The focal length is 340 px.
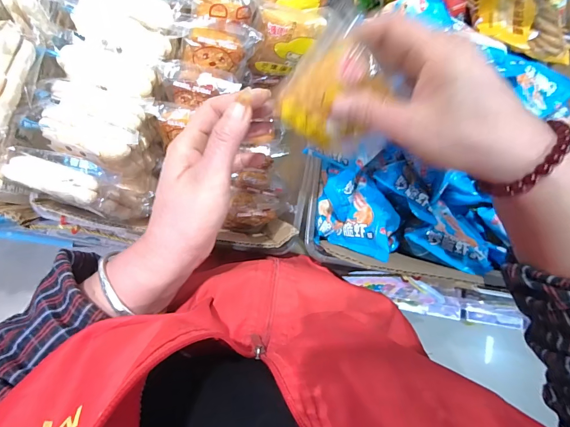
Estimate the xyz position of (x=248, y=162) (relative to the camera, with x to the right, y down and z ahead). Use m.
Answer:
(-0.035, -0.047, 0.314)

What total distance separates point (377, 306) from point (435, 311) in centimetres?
56.0

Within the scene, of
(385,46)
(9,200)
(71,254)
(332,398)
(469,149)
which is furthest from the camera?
(9,200)

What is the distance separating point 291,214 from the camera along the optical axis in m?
0.41

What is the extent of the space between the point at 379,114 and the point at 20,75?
11.51 inches

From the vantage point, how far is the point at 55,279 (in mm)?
239

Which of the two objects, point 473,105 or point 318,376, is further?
point 473,105

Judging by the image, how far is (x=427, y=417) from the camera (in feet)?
0.59

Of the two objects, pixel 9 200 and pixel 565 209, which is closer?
pixel 565 209

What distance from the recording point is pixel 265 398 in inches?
7.03

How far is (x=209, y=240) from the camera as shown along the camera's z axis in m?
0.25

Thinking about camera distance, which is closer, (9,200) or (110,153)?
(110,153)

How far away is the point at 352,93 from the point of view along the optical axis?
24.4 centimetres

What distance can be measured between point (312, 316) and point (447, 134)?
16.4 centimetres

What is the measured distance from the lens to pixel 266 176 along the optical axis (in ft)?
1.43

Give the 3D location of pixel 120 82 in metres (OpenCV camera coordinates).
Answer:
(-0.160, -0.128, 0.316)

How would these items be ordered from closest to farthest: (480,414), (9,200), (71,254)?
(480,414) < (71,254) < (9,200)

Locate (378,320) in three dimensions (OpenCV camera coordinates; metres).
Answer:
(0.081, 0.095, 0.317)

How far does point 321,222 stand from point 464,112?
20.7 cm

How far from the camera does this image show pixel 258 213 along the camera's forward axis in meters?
0.41

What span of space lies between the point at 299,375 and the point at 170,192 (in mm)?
139

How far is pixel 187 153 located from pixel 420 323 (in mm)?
1438

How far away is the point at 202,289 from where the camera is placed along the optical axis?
28.7cm
